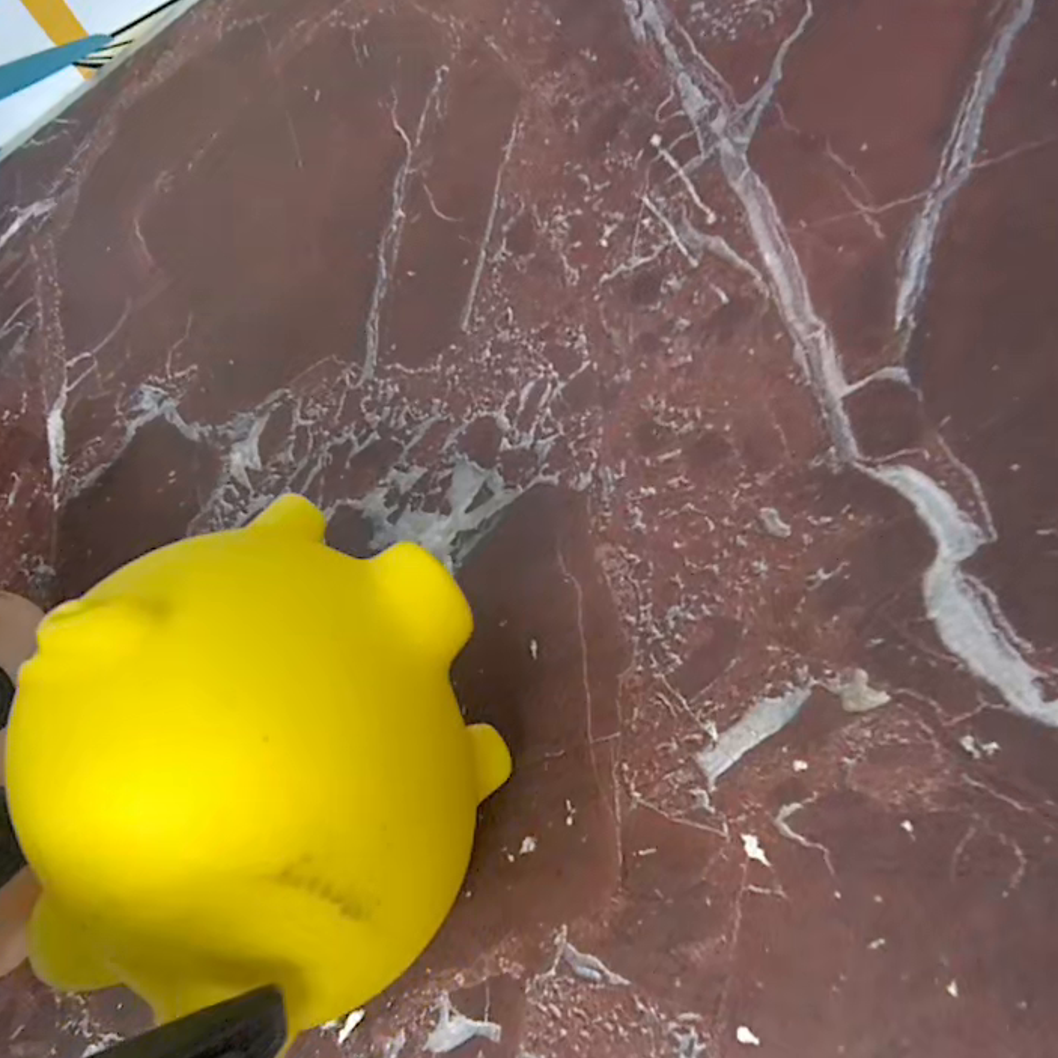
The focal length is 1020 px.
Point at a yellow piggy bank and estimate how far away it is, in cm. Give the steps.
Location: (255, 771)
Opposite edges: (20, 675), (465, 860)
Apparent size = √((465 − 20)² + (860 − 675)²) = 482 px
Physical size ≈ 10.3 cm
Distance = focal length × physical size / apparent size = 1020 × 10.3 / 482 = 21.8 cm
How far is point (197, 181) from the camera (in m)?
0.408
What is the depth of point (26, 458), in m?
0.439
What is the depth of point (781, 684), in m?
0.250
